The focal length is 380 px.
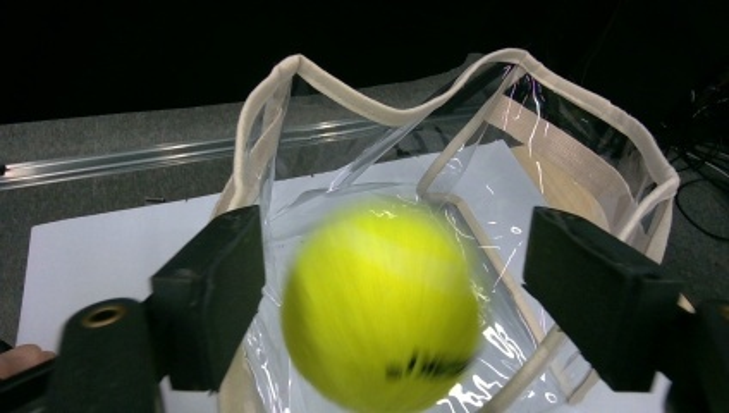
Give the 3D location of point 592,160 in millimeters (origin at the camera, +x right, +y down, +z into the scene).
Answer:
(173, -34, 281)

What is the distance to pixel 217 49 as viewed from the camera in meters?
1.024

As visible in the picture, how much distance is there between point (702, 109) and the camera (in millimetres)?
1395

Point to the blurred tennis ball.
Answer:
(382, 305)

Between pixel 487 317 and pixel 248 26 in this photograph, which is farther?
pixel 248 26

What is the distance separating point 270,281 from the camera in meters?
0.330

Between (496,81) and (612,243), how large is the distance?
0.261 metres

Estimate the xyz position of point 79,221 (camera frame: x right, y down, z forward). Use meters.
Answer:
(-0.257, 0.014, 0.336)

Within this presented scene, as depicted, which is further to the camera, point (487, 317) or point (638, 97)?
point (638, 97)

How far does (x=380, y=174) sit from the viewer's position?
40.1 centimetres

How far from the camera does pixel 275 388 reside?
0.926 ft

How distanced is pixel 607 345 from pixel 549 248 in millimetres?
24

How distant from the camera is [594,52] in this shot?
118.1 cm

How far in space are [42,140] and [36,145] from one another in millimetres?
24

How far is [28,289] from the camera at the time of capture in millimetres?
300

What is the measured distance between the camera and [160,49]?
983 mm

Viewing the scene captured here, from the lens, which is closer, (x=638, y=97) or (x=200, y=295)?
(x=200, y=295)

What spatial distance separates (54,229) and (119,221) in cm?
5.2
